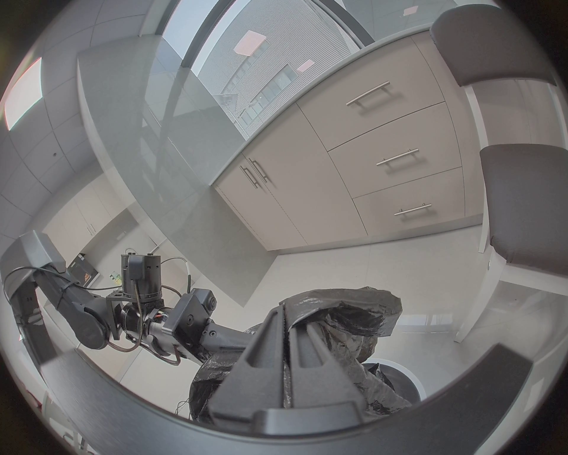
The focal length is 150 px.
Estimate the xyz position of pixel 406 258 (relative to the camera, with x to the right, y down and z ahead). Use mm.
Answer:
(560, 138, 576)

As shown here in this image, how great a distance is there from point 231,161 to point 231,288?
0.805 metres

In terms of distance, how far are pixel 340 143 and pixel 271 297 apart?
3.007 feet

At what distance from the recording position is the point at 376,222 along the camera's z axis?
24.71 inches

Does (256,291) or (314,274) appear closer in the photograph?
(314,274)

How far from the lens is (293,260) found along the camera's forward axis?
3.659 ft

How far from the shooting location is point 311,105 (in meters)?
0.442

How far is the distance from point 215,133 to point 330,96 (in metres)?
1.033

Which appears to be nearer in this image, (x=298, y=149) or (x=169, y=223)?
(x=298, y=149)

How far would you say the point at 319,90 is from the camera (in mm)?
394

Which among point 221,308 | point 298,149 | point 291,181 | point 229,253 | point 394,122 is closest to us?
point 394,122

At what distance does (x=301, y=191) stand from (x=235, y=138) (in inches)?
36.61

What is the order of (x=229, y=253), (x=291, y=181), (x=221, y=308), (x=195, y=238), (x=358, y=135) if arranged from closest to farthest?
(x=358, y=135)
(x=291, y=181)
(x=195, y=238)
(x=229, y=253)
(x=221, y=308)

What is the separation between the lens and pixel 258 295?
1021 mm

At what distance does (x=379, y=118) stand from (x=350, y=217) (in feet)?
1.411

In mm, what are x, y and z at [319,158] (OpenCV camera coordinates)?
(142, -275, 565)

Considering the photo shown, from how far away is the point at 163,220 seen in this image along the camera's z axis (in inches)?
29.27

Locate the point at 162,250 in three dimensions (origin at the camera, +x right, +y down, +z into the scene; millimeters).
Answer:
(-1743, 318, 1820)

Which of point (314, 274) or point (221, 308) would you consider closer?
point (314, 274)

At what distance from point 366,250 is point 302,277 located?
0.408 metres

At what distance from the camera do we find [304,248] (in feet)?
3.554

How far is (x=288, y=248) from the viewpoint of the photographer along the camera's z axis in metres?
1.182

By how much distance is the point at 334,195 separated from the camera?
64.6cm
